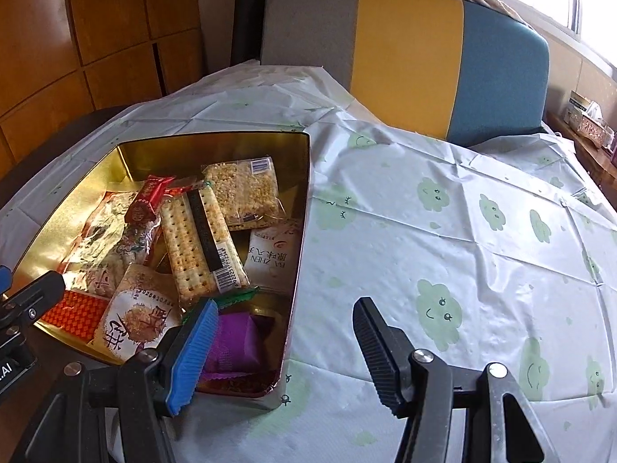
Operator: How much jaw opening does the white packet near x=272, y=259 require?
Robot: 3.8 cm
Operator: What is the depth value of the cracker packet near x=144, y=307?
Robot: 17.0 cm
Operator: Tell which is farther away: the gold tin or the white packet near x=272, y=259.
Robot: The gold tin
